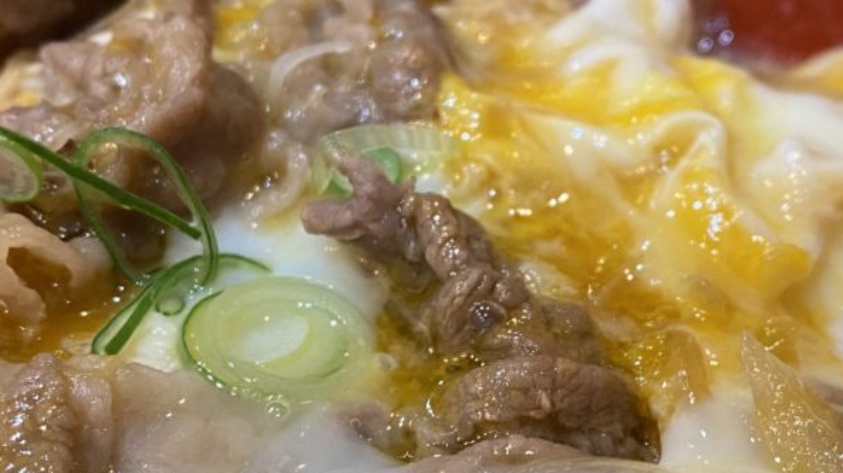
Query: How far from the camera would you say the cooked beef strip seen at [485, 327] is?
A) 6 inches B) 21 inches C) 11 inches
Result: A)
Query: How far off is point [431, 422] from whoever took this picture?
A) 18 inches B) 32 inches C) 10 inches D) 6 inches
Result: D)
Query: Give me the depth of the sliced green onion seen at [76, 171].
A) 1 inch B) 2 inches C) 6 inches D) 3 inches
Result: C)
